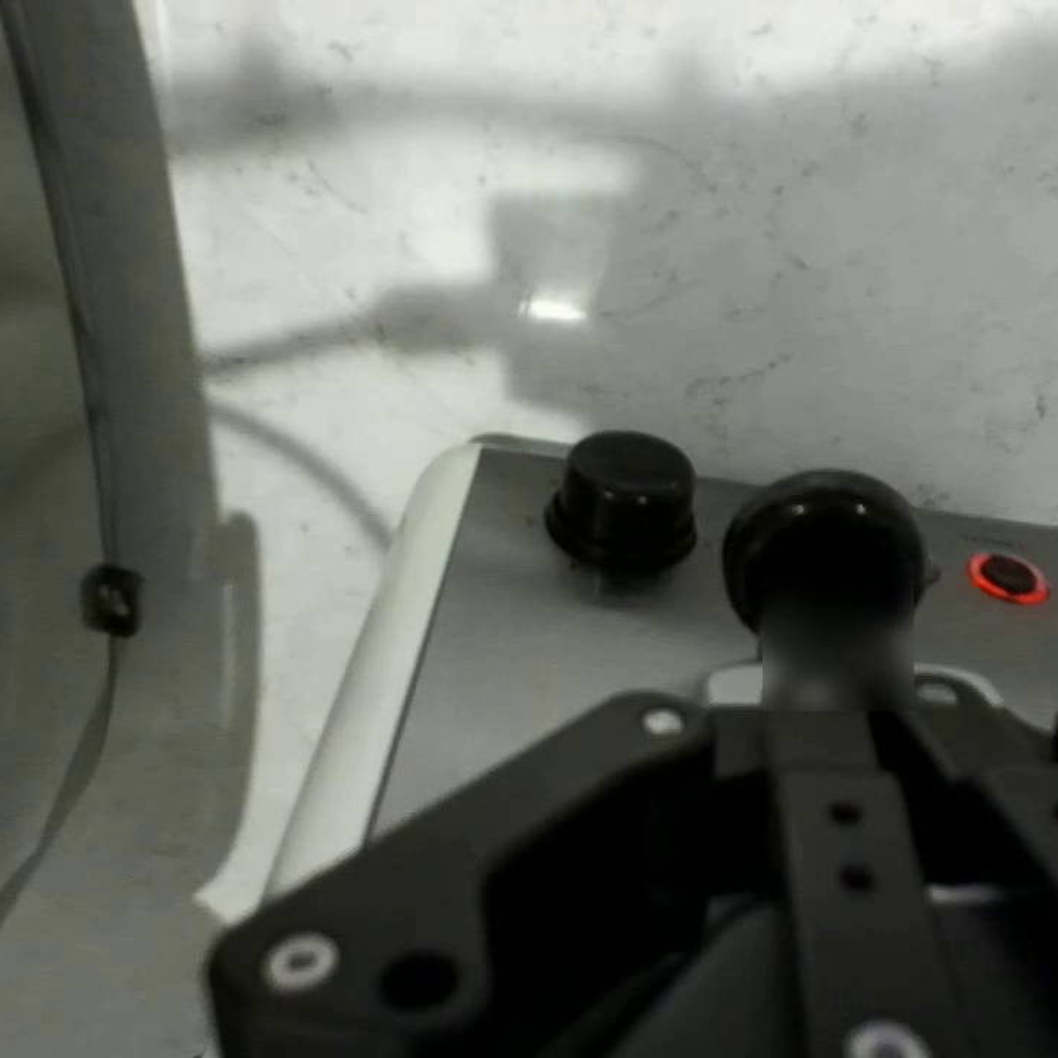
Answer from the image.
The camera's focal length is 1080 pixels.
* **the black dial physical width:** 0.03 m
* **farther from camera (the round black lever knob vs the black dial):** the black dial
